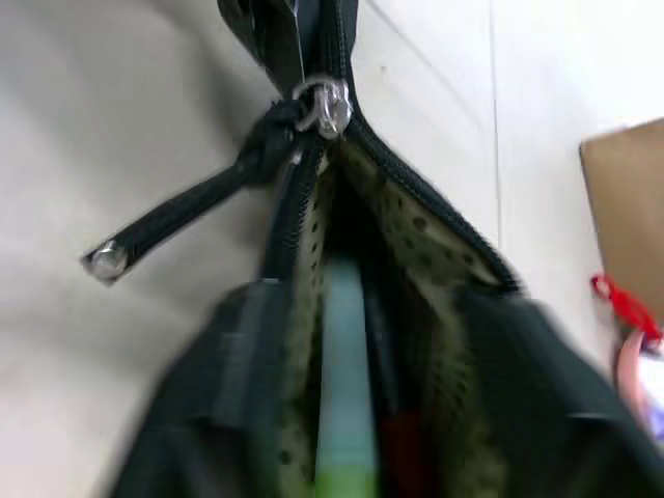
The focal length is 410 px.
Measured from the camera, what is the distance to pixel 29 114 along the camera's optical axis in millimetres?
134

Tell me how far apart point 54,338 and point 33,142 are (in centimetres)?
6.5

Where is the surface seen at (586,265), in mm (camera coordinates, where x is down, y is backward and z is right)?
(17, -413, 264)

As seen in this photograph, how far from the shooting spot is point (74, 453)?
12.0 centimetres

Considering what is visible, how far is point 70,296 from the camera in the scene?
129 millimetres

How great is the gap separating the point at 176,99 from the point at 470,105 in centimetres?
25.0

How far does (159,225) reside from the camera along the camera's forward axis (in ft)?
0.306

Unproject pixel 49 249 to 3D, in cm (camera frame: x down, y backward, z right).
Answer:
(0.0, -12.9, -8.9)

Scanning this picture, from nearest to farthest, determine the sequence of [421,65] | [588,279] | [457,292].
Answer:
[457,292] → [421,65] → [588,279]

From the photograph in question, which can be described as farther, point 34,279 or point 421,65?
point 421,65

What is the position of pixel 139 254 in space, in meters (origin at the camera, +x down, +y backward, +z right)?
(0.001, -0.081, -0.037)

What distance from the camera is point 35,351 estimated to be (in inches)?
4.74

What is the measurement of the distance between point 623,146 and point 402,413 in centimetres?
46.8

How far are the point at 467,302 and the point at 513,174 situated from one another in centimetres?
30.3

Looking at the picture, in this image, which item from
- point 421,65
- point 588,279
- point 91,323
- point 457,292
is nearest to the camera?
point 457,292

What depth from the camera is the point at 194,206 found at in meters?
0.099

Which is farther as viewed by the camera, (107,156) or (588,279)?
(588,279)

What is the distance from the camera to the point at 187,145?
166mm

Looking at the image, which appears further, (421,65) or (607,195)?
(607,195)

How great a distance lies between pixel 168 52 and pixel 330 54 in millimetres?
99

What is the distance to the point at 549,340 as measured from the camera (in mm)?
71

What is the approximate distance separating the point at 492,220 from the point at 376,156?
24.0 centimetres

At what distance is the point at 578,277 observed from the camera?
1.285 ft
